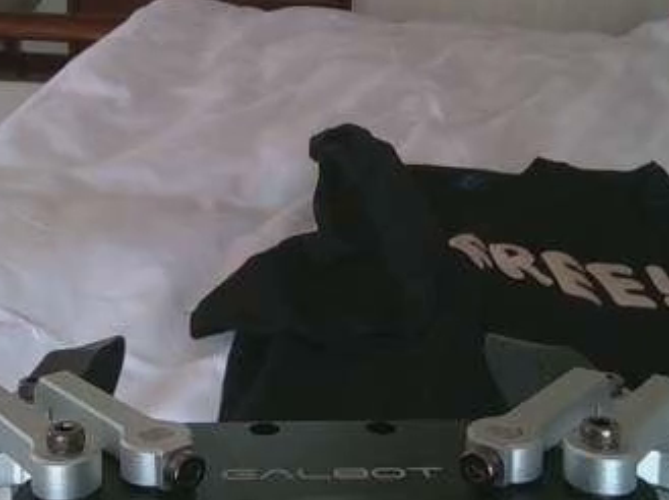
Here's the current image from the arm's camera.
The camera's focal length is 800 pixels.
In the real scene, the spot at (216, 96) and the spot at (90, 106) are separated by 177 millimetres, point to point.
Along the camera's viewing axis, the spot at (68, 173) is 645 millimetres out.
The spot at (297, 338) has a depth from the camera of 460 millimetres.
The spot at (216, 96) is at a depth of 968 millimetres.
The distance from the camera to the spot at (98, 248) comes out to 509 millimetres.
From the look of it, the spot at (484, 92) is 1099 millimetres from the camera.
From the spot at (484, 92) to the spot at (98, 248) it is 722 millimetres.
